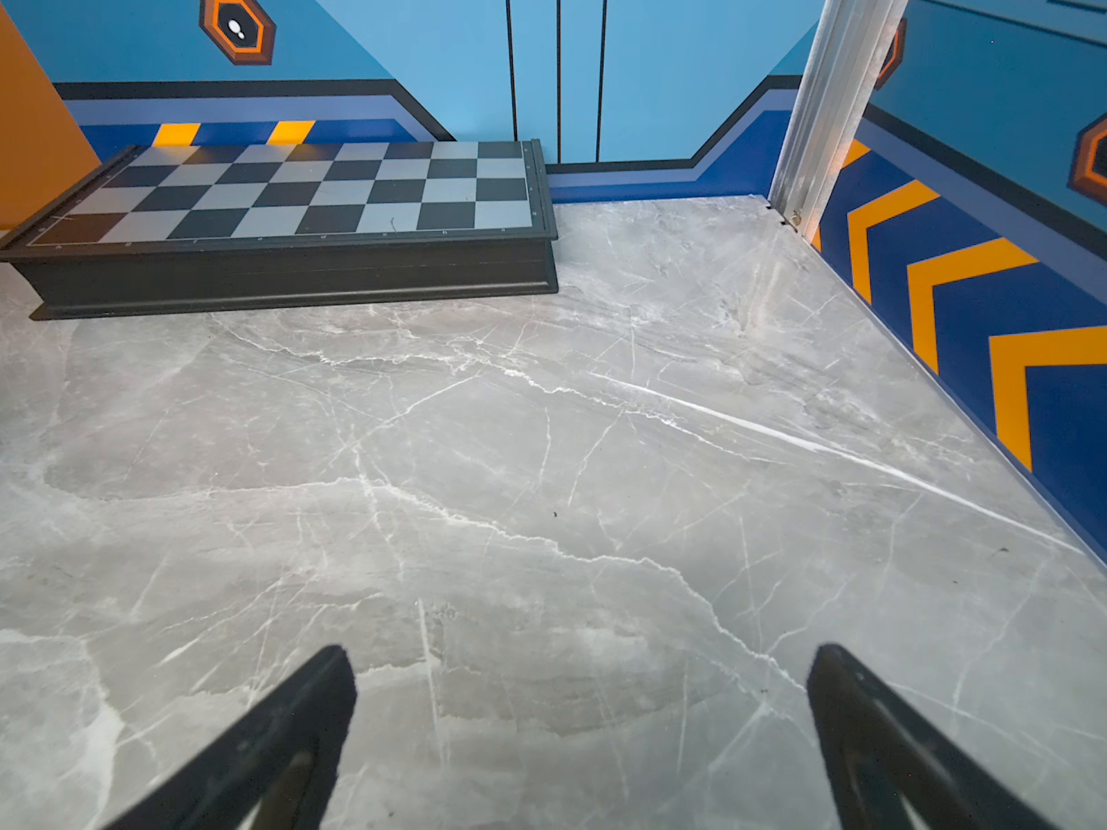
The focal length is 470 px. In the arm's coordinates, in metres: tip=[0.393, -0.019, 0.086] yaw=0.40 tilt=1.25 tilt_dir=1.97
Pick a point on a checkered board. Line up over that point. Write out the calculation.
Checkered board: pixel (261, 191)
Where the gripper would land: (577, 754)
Error right in the picture: about -0.221 m
Error up in the picture: about 0.282 m
Picture right, in the arm's axes = (cos(yaw), sin(yaw)) = (cos(0.40), sin(0.40)) = (0.921, 0.389)
Picture up, in the arm's axes = (-sin(yaw), cos(yaw)) = (-0.389, 0.921)
Move = error right * picture right + error up * picture up = -0.221 * (0.921, 0.389) + 0.282 * (-0.389, 0.921) = (-0.313, 0.174) m
New position = tip + move = (0.393, -0.019) + (-0.313, 0.174) = (0.080, 0.155) m
Length of the move = sqrt((-0.313)^2 + 0.174^2) = 0.358 m
Already lined up (within 0.02 m)? 0.358 >= 0.02, so no
